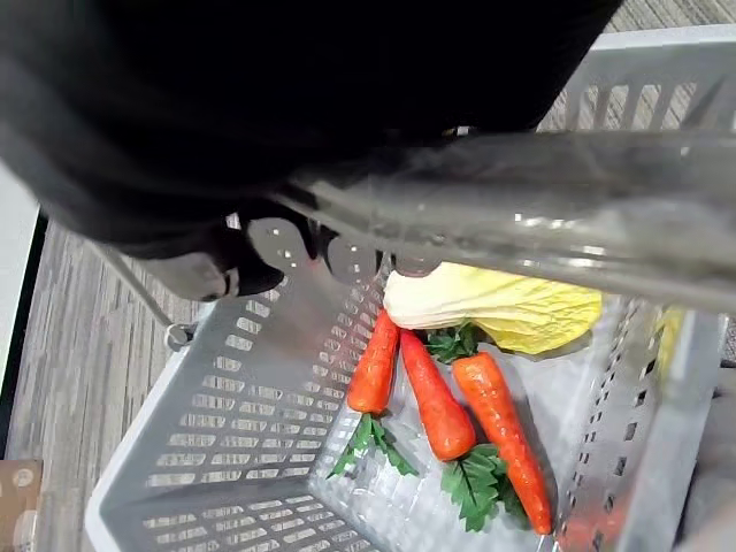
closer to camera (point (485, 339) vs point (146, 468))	point (146, 468)
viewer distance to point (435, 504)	0.312 metres
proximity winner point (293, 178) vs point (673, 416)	point (293, 178)
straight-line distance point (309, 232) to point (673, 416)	0.132 metres
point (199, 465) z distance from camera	0.252 metres
